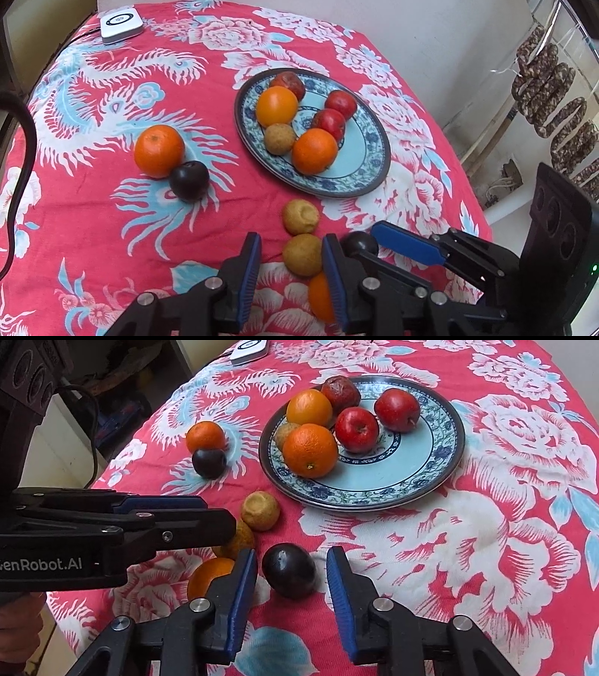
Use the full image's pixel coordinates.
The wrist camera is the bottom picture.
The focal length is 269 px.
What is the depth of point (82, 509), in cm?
12.0
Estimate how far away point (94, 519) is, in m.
0.075
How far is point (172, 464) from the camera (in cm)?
24.3
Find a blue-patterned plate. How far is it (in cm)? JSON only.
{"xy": [401, 463], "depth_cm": 16.4}
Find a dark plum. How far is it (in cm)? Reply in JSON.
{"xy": [288, 570], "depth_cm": 11.4}
